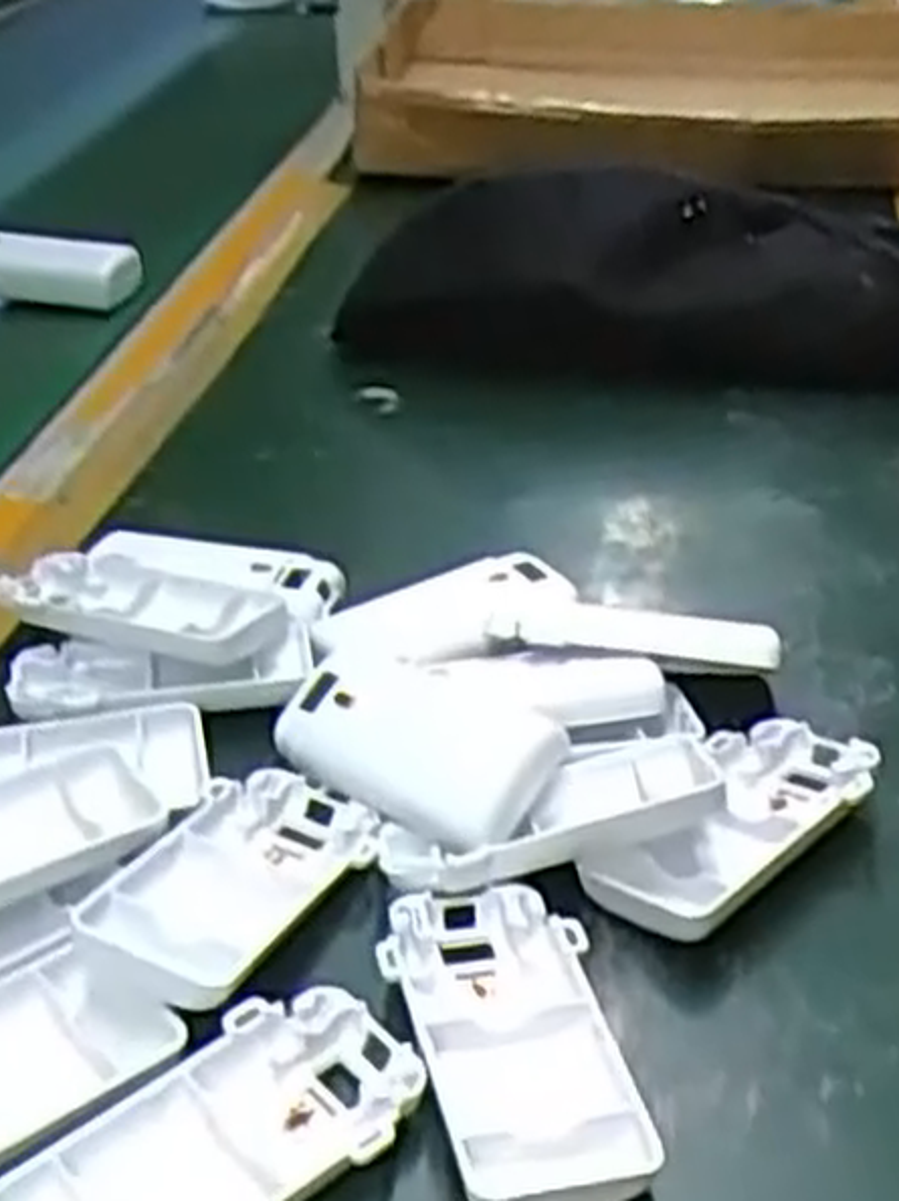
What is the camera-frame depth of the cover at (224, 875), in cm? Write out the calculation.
Opposite edges: (129, 973), (322, 789)
Physical span parallel to the image plane ≈ 7.1 cm
Apparent span = √((322 − 129)² + (973 − 789)²) = 267 px
Focal length ≈ 1540 px
Depth = focal length × physical span ÷ apparent span = 1540 × 7.1 ÷ 267 = 41.0 cm
